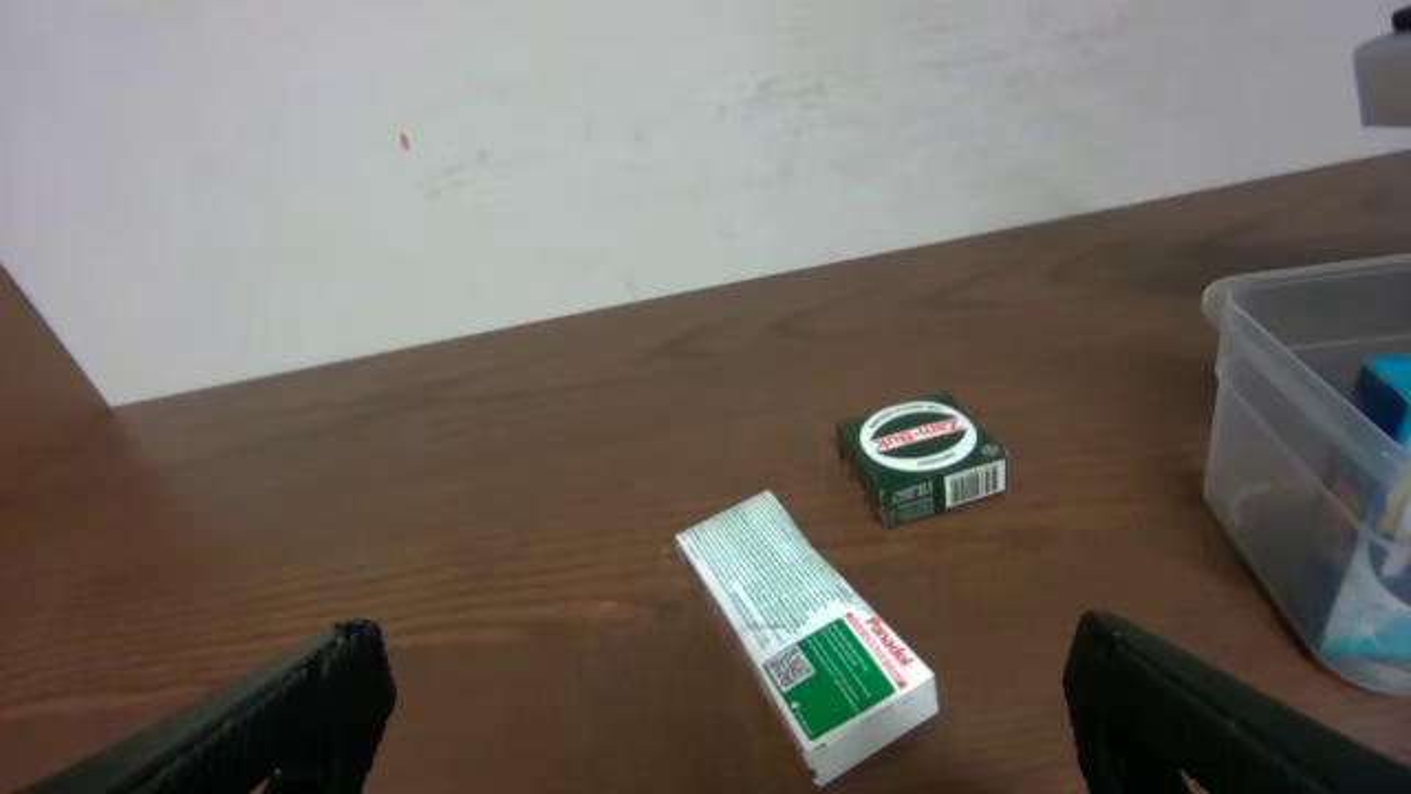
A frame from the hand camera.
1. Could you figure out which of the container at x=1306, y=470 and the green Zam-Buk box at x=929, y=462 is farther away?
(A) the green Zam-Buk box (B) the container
(A)
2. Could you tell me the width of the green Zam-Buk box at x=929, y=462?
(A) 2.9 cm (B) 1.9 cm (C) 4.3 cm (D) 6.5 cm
(D)
